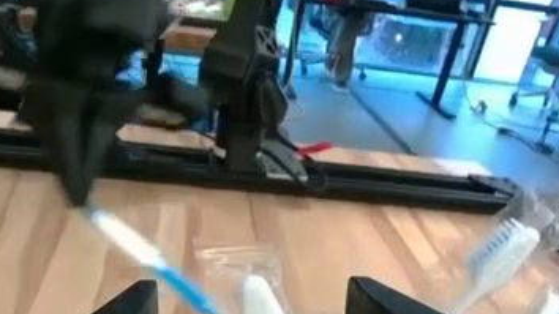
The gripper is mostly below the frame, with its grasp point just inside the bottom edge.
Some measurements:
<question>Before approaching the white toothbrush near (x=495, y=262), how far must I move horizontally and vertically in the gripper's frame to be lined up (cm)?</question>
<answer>right by 10.3 centimeters; down by 3.4 centimeters</answer>
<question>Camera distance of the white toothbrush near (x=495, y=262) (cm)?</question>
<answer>about 20.7 centimeters</answer>
